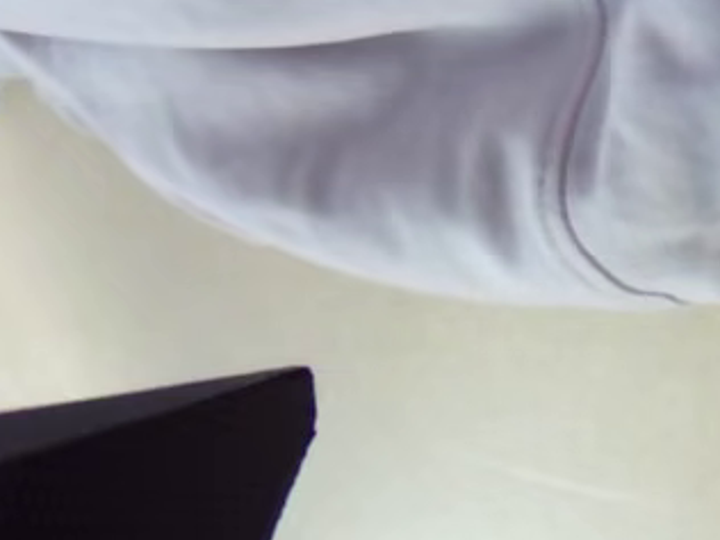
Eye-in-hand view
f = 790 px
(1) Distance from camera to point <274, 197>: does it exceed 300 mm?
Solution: No
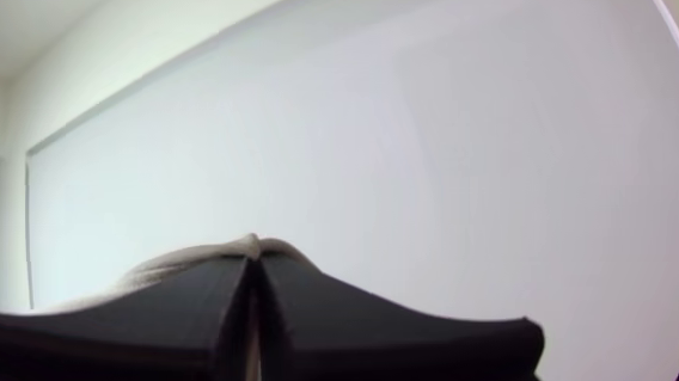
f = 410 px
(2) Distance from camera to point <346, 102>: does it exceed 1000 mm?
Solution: No
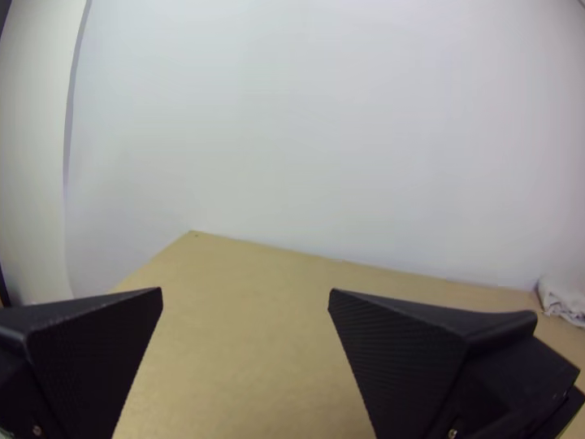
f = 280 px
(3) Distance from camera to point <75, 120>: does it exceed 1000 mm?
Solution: No
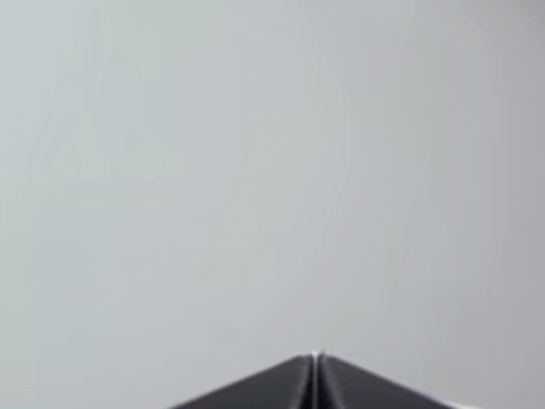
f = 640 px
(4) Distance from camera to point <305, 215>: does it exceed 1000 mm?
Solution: No
